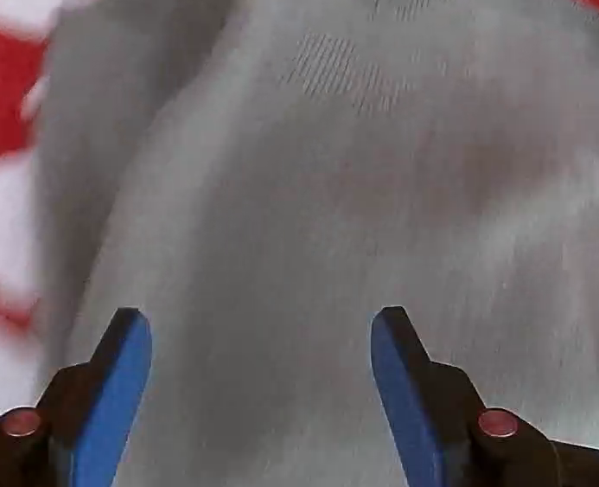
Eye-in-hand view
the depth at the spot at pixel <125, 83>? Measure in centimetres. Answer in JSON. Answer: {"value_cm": 18.5}
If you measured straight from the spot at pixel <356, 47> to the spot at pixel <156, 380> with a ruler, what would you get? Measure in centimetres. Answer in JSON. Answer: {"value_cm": 15.0}
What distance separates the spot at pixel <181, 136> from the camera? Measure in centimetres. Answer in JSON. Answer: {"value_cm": 18.1}
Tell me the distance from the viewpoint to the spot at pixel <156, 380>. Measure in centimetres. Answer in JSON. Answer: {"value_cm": 15.8}
